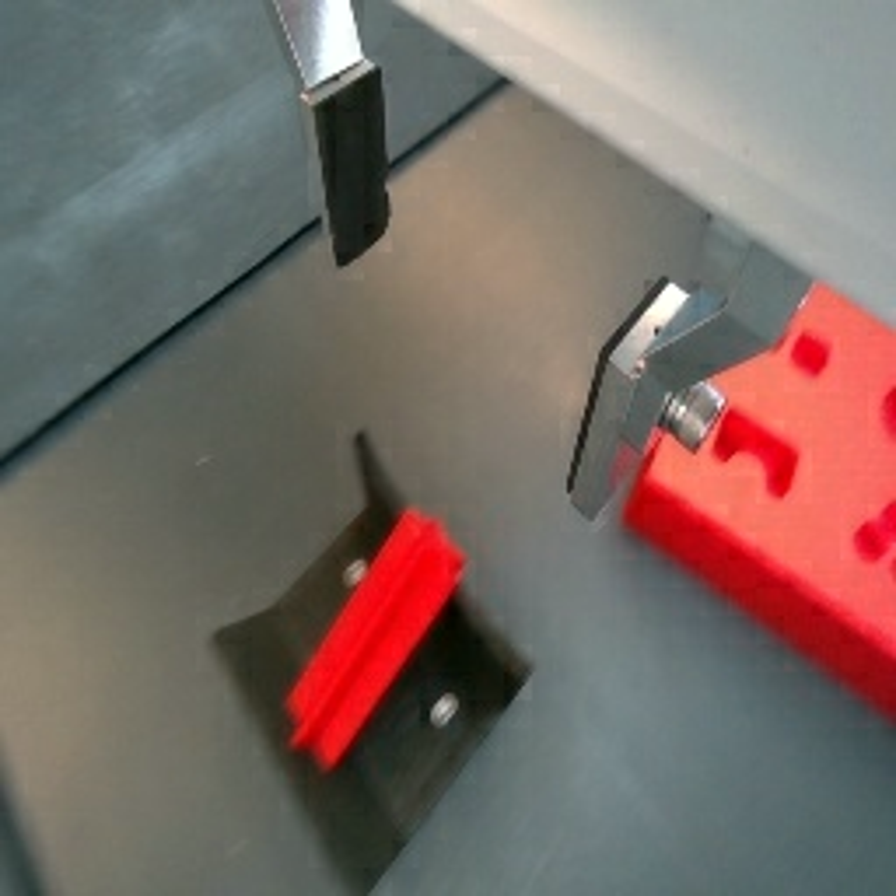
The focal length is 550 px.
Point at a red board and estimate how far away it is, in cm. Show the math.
Pixel: (418, 572)
Edge pixels: (340, 620), (405, 662)
Apparent span = √((405 − 340)² + (662 − 620)²) = 77 px
True span ≈ 3.5 cm
Distance from the camera = focal length × true span ÷ apparent span = 550 × 3.5 ÷ 77 = 25.0 cm
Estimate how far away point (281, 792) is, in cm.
28.4
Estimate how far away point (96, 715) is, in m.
0.29
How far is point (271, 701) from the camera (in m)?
0.27
